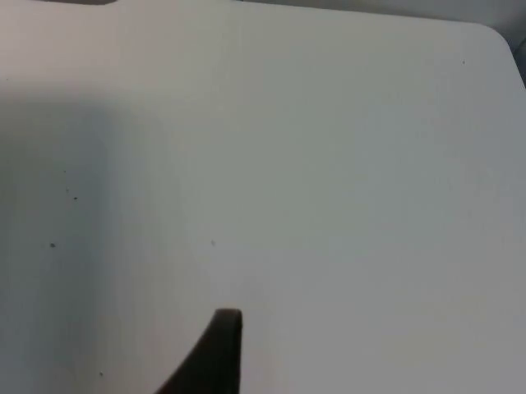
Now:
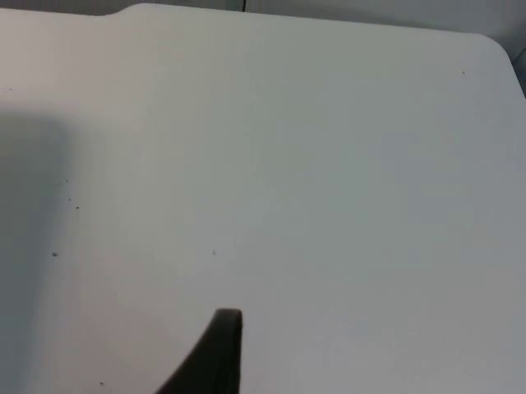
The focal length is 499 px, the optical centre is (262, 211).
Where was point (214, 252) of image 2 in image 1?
[212, 243]
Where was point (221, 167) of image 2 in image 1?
[220, 159]
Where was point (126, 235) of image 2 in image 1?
[125, 227]
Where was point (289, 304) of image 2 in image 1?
[288, 295]
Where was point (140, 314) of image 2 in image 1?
[138, 306]
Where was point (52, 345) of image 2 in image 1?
[50, 336]
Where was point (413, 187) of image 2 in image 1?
[413, 178]
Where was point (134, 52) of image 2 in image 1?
[132, 43]
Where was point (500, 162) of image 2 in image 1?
[499, 153]
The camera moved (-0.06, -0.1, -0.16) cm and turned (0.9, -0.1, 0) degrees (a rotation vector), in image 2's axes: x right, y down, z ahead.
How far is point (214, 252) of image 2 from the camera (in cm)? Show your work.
Same point in image 1: (212, 243)
Lens distortion: small
Without the rotation = (212, 243) rotated by (-0.9, 0.1, 0) degrees = (213, 251)
Disparity in x = 213 - 214 = -1 px, too small to triangulate
Depth: about 45.5 cm
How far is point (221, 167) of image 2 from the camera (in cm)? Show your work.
Same point in image 1: (220, 159)
Lens distortion: small
Without the rotation = (220, 159) rotated by (-0.9, 0.1, 0) degrees = (221, 167)
Disparity in x = 221 - 221 = 0 px, too small to triangulate
Depth: about 50.0 cm
